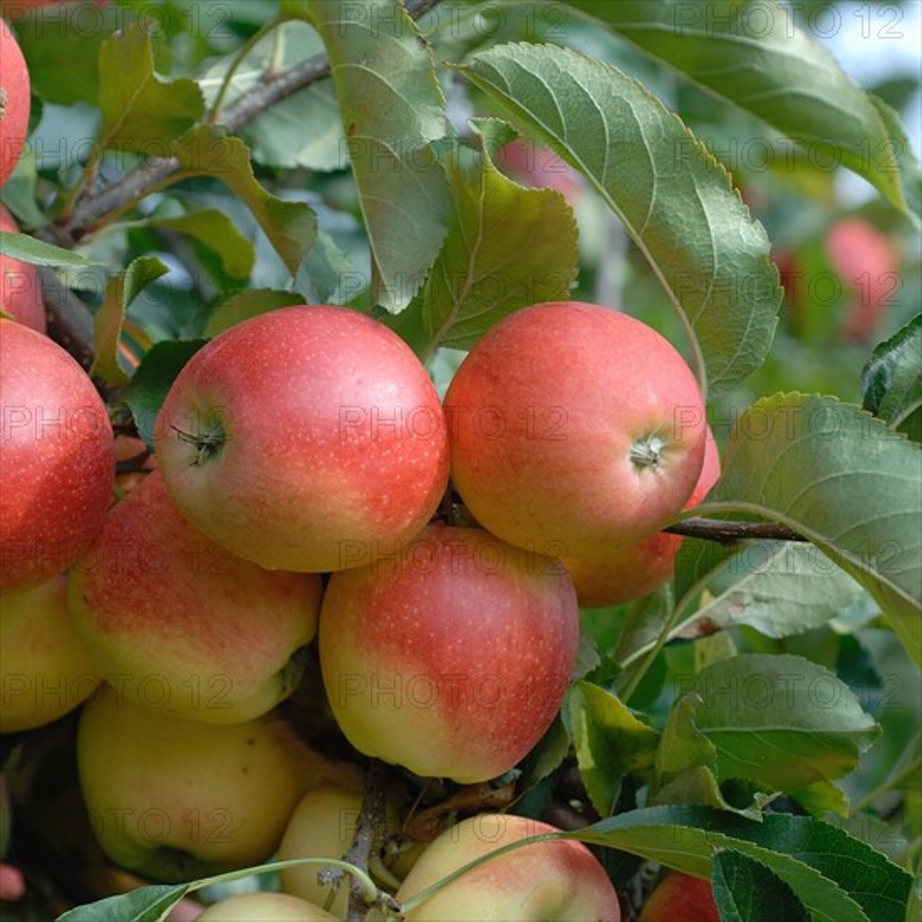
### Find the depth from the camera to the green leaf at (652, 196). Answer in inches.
About 20.6 inches

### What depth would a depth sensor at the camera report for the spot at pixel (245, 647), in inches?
About 20.1 inches

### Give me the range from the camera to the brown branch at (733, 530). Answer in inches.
About 20.4 inches

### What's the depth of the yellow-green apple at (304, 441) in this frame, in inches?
About 18.8 inches

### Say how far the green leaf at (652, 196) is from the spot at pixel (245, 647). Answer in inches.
About 6.0 inches

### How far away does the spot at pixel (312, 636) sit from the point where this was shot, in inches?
About 20.8 inches

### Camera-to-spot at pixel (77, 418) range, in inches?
About 20.0 inches

